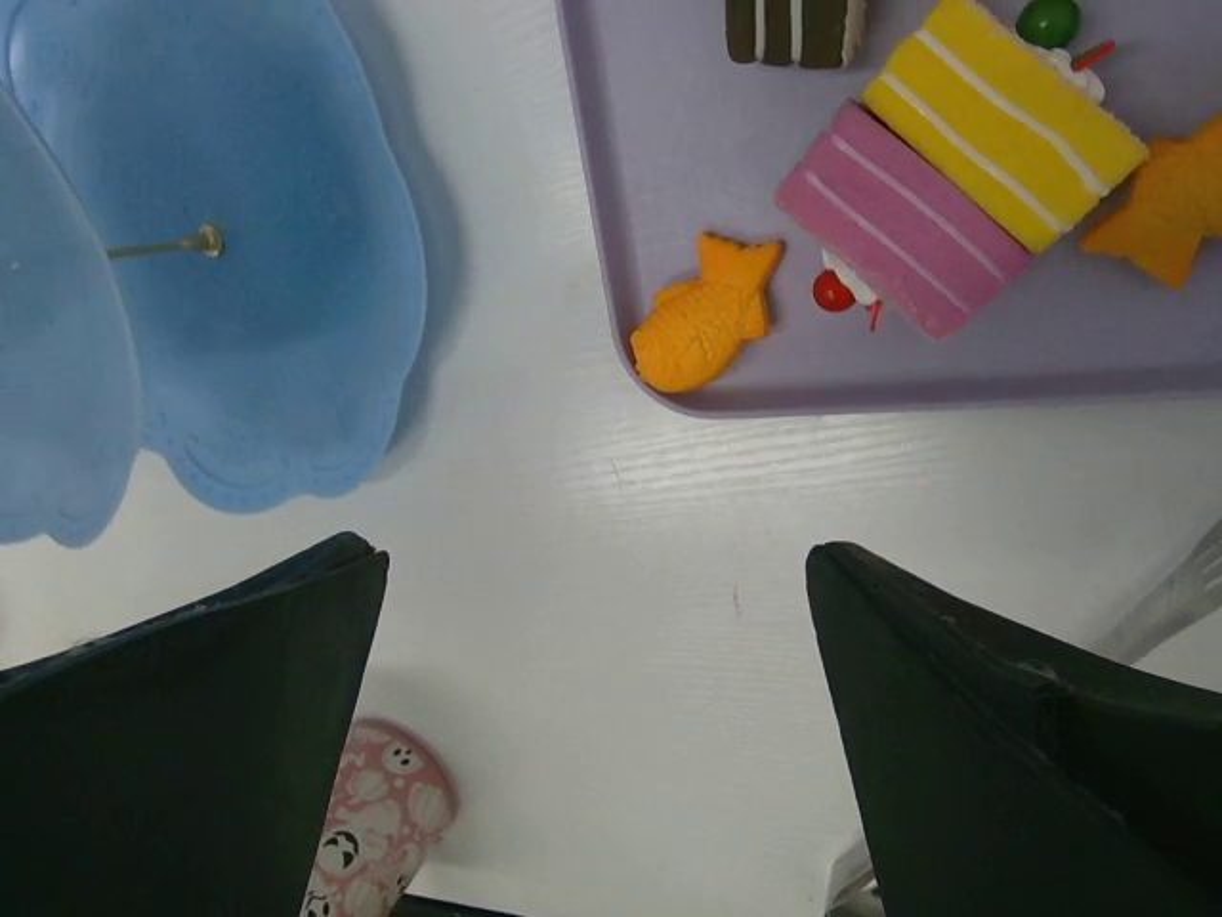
<question>Would a person carrying the pink ball cake over to the orange fish-shaped pastry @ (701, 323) have to move it toward the right or the left side of the photo?</question>
<answer>left</answer>
<question>Across the image, toward the lilac rectangular tray @ (694, 134), which way does the pink ball cake need to go? Left or right?</question>
<answer>left</answer>
<question>To get the lilac rectangular tray @ (694, 134) to the orange fish-shaped pastry, which way does it have to go in the frame: down or up?</question>
<answer>down</answer>
